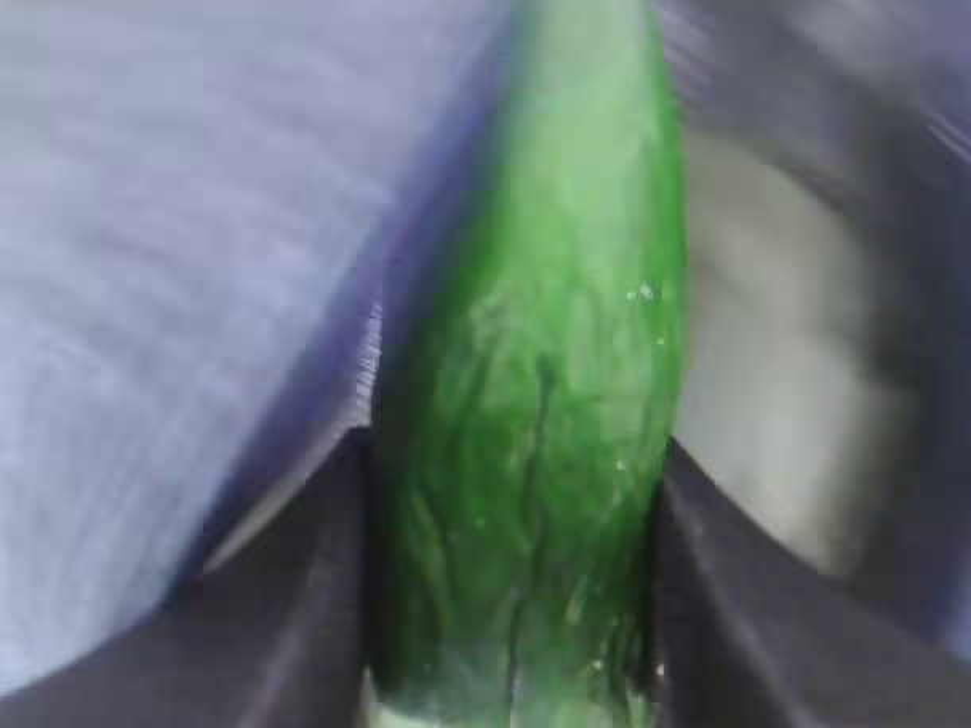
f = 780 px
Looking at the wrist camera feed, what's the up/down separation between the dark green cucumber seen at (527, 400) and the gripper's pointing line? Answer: 3.2 centimeters up
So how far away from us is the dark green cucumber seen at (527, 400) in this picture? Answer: 8.0 centimeters
